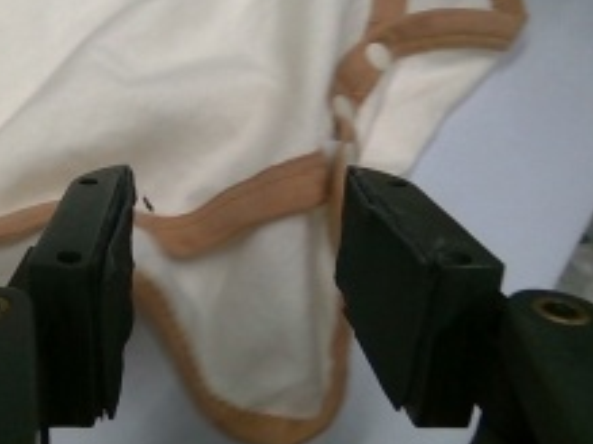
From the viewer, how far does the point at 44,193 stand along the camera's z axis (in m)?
0.130

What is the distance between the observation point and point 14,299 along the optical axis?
0.068 metres

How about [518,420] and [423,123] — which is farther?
[423,123]

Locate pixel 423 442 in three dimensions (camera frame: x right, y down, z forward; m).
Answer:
(0.027, 0.049, 0.139)

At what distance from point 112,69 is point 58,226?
0.301ft

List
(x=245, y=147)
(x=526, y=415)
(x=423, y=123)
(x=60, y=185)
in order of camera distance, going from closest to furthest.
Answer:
(x=526, y=415) → (x=60, y=185) → (x=245, y=147) → (x=423, y=123)

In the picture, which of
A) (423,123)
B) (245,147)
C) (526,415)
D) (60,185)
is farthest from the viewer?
(423,123)

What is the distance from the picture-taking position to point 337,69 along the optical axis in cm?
18.1

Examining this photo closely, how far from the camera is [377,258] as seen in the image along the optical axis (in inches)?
3.49

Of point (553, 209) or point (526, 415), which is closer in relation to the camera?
point (526, 415)

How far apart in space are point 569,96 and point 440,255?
141 millimetres

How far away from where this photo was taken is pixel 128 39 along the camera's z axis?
16.6cm

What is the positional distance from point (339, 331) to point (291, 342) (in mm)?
12

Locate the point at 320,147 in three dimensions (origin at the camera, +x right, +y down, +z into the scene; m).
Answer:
(0.006, -0.020, 0.163)

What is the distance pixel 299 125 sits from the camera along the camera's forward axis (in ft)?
0.539

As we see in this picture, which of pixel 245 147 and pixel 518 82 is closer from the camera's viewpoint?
pixel 245 147

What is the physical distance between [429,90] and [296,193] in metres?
0.062

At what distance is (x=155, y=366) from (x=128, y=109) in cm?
6.6

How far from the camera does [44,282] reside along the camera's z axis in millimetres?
71

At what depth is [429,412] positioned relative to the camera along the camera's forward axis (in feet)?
0.262

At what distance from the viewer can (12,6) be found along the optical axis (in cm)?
16.8

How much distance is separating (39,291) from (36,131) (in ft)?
0.262

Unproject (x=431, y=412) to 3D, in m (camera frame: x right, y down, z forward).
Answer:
(0.017, 0.024, 0.080)
